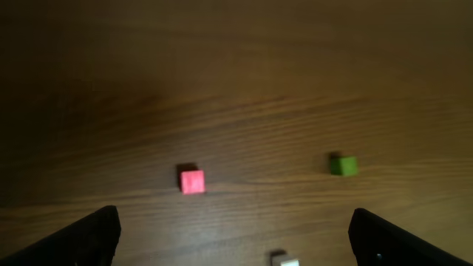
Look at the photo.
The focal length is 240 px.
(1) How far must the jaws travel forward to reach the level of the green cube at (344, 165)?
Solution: About 23.9 cm
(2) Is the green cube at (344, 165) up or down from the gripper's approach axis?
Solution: Down
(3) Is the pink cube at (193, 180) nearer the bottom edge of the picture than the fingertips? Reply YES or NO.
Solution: NO
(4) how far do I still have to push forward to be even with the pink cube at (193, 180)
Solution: About 15.9 cm
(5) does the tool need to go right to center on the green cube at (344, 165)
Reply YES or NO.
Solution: YES
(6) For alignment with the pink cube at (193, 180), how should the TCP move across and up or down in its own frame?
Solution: Left 5.6 cm, down 10.5 cm
